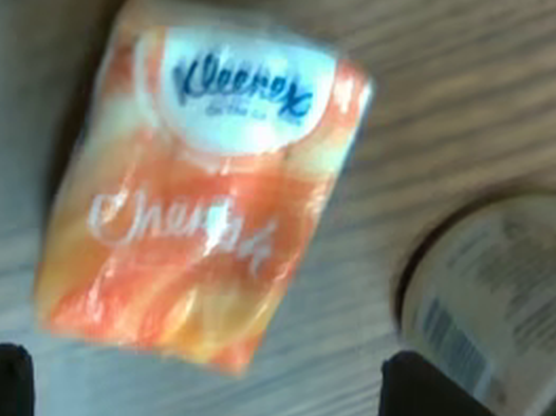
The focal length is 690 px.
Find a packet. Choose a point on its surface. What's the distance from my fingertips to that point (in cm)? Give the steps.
Where the fingertips would meet: pixel (212, 384), depth ~ 9.5 cm
Packet: pixel (231, 102), depth ~ 12.8 cm
Forward = object depth - fingertip depth = 12.8 - 9.5 = 3.3 cm
Right of the fingertips ~ 0.3 cm
Down from the fingertips ~ -4.0 cm
Total distance = sqrt(forward**2 + right**2 + down**2) = sqrt(3.3**2 + 0.3**2 + (-4.0)**2) = 5.2 cm
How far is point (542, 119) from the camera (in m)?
0.181
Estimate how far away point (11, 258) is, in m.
0.171
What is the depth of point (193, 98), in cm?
12.7
